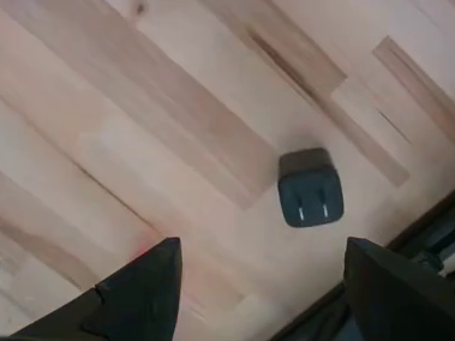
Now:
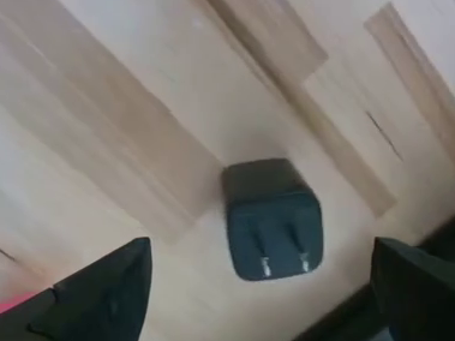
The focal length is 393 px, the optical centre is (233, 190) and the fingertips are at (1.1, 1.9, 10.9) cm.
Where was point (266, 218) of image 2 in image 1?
[305, 187]
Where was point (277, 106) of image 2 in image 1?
[314, 112]
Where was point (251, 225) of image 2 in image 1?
[295, 192]
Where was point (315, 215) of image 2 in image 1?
[336, 183]
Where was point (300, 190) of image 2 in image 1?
[326, 167]
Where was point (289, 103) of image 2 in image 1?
[322, 110]
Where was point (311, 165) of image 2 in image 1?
[341, 151]
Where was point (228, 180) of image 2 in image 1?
[282, 164]
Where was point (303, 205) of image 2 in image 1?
[327, 177]
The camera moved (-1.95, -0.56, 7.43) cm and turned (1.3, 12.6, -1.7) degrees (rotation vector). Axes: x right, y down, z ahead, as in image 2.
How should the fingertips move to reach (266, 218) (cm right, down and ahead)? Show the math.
In image 1: (305, 187)
Lens distortion: small
Corrected for the turn = (305, 187) rotated by (-1.3, -12.6, 1.7) degrees = (218, 197)
Disparity in x = 218 − 266 = -48 px
Pixels from centre = 218 − 233 = -15 px
Depth = (focal length × move right − pixels from centre × move ahead) / disparity = (393 × (-1.95) − (-15) × 7.43) / (-48) = (-766.35 − (-111.45)) / (-48) = -654.9 / (-48) = 13.6 cm
Right of the camera = (x − centre x) × depth / focal length = (266 − 233) × 13.6 / 393 = 1.1 cm
Down from the camera = (y − centre y) × depth / focal length = (218 − 190) × 13.6 / 393 = 1.0 cm
From the fingertips = (right, down, depth) − fingertips = (1.1, 1.0, 13.6) − (1.1, 1.9, 10.9) = (0.0, -0.9, 2.7) cm
Between the fingers? no
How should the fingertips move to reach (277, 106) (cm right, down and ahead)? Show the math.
In image 1: (314, 112)
Lens distortion: small
Corrected for the turn = (314, 112) rotated by (-1.3, -12.6, 1.7) degrees = (228, 124)
Disparity in x = 228 − 277 = -49 px
Pixels from centre = 228 − 233 = -5 px
Depth = (focal length × move right − pixels from centre × move ahead) / disparity = (393 × (-1.95) − (-5) × 7.43) / (-49) = (-766.35 − (-37.15)) / (-49) = -729.2 / (-49) = 14.9 cm
Right of the camera = (x − centre x) × depth / focal length = (277 − 233) × 14.9 / 393 = 1.7 cm
Down from the camera = (y − centre y) × depth / focal length = (106 − 190) × 14.9 / 393 = -3.2 cm
From the fingertips = (right, down, depth) − fingertips = (1.7, -3.2, 14.9) − (1.1, 1.9, 10.9) = (0.6, -5.1, 4.0) cm
Between the fingers? no
